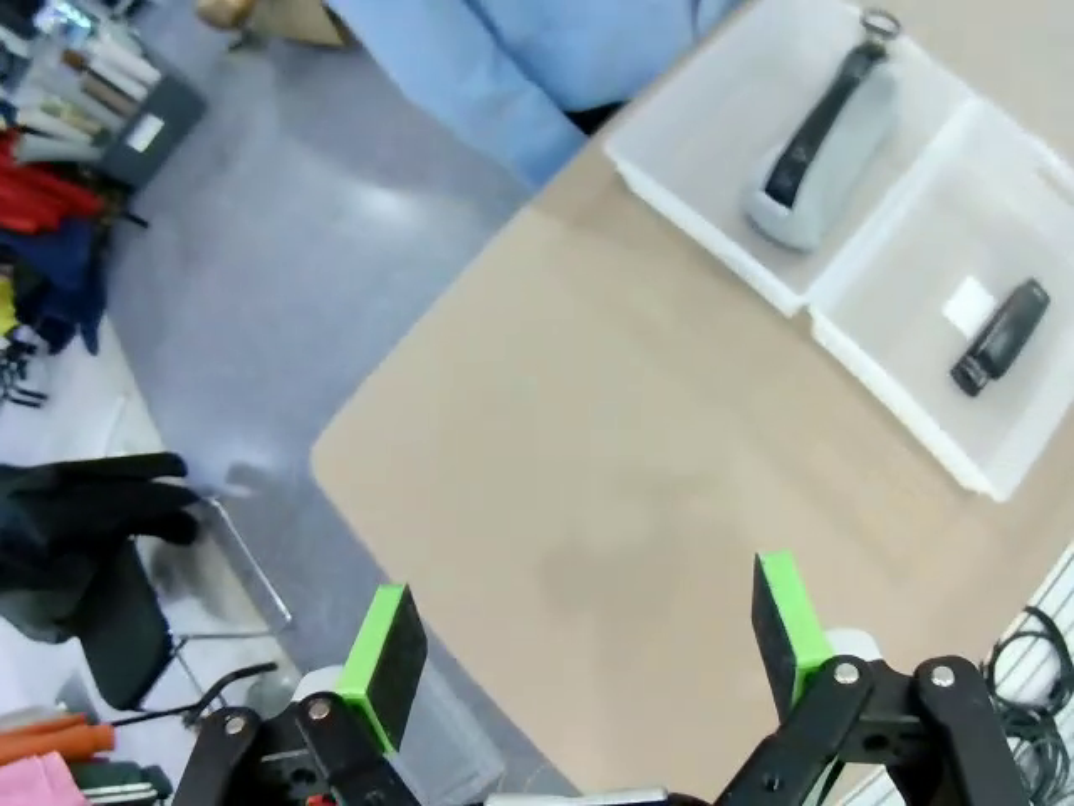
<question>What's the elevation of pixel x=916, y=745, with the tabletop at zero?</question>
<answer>~16.0 inches</answer>
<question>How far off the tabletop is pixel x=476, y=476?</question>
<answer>~0.0 inches</answer>
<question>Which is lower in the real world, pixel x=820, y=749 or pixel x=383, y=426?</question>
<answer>pixel x=383, y=426</answer>
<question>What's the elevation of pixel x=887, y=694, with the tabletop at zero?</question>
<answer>~15.8 inches</answer>
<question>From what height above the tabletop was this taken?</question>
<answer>~20.2 inches</answer>
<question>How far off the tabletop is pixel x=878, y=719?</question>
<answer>~16.0 inches</answer>
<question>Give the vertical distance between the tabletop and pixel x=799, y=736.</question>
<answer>~16.3 inches</answer>
